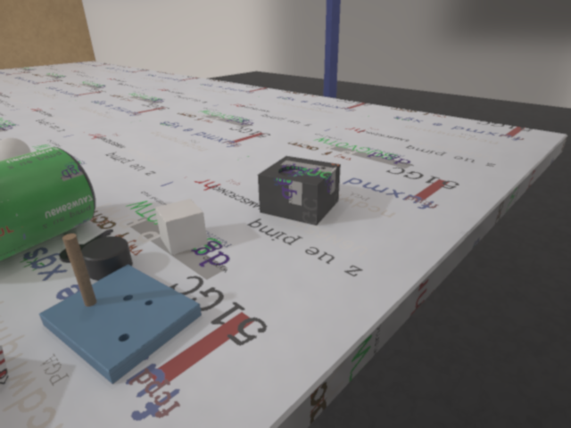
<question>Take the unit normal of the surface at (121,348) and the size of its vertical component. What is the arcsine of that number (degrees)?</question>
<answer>90</answer>
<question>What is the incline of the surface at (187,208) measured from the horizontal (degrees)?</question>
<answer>0</answer>
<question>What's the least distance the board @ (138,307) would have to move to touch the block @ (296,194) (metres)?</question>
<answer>0.136</answer>
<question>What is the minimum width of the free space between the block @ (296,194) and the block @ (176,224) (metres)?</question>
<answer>0.066</answer>
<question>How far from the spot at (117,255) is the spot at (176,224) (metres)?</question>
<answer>0.049</answer>
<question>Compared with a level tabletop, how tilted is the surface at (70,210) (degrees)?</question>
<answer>79</answer>
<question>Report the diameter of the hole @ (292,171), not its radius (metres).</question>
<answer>0.028</answer>
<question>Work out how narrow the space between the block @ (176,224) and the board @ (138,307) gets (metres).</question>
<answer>0.035</answer>
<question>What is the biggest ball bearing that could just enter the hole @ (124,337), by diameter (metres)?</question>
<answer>0.006</answer>
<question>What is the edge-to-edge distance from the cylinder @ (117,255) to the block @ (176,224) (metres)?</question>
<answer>0.030</answer>
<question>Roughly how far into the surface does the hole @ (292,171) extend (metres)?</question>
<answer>0.005</answer>
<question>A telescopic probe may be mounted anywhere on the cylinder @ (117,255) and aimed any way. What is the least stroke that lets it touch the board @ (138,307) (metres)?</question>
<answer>0.004</answer>
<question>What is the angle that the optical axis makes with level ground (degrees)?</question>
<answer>28</answer>
